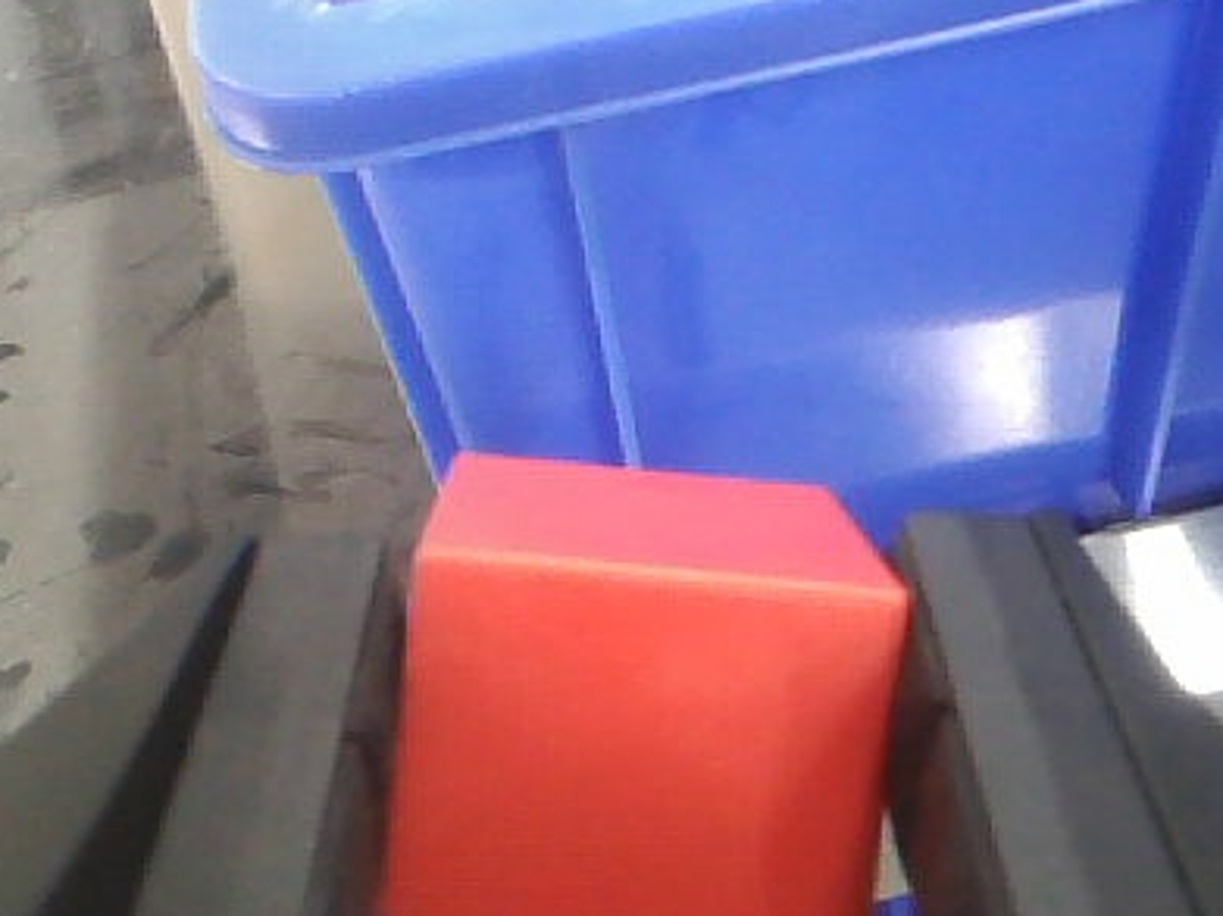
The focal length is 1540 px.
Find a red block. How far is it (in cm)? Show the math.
Pixel: (655, 658)
Edge pixels: (403, 743), (876, 790)
Size in pixels = √((876 − 403)² + (790 − 743)²) = 475 px
Physical size ≈ 3.3 cm
Distance from the camera = focal length × physical size / size in pixels = 1540 × 3.3 / 475 = 10.7 cm
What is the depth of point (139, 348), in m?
0.382
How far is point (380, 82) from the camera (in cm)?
18.9
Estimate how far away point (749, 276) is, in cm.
23.6
